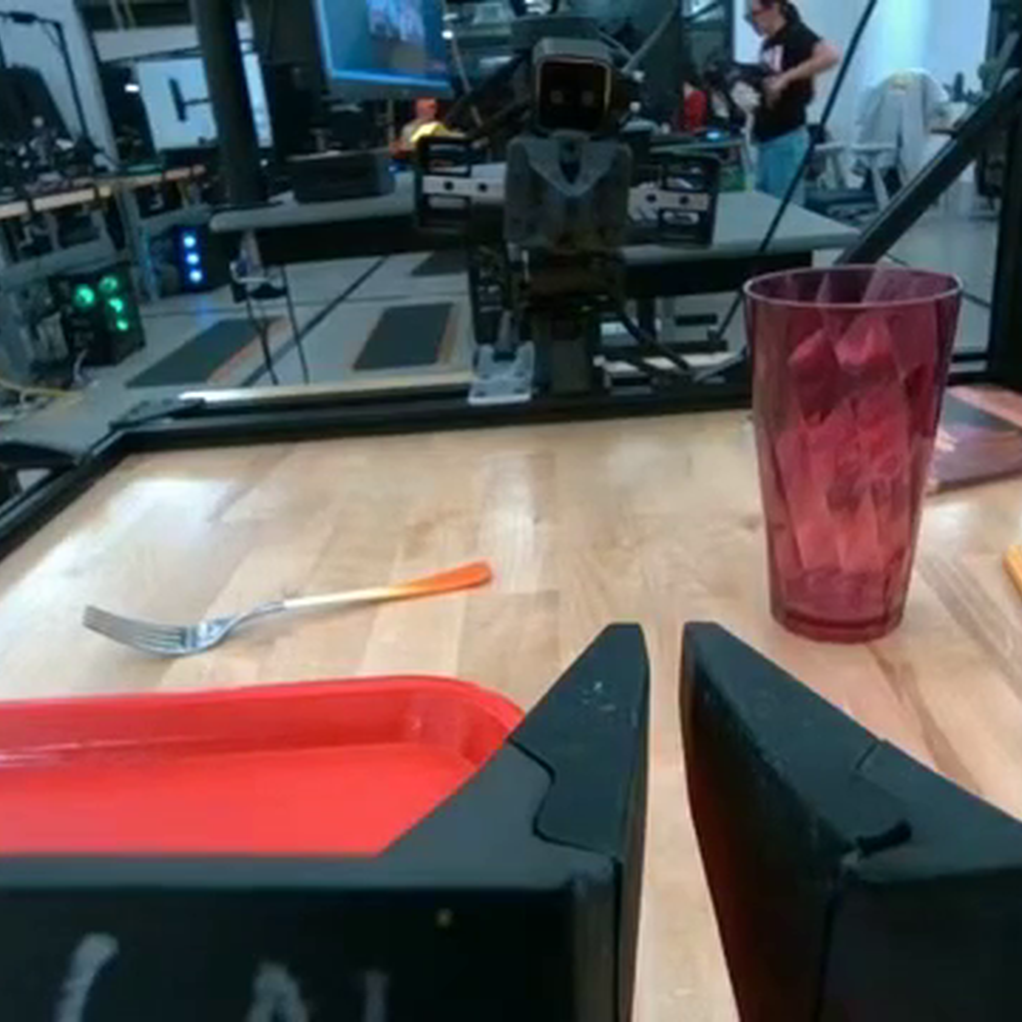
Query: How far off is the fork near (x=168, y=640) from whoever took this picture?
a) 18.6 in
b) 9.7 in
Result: a)
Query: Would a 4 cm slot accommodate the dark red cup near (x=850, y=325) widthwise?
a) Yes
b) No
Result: b)
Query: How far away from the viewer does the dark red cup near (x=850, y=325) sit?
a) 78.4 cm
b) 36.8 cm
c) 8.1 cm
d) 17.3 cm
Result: b)
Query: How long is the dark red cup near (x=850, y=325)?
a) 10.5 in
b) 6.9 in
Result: b)
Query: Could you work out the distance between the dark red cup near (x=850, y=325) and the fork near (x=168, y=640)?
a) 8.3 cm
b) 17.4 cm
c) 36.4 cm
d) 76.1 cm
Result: c)
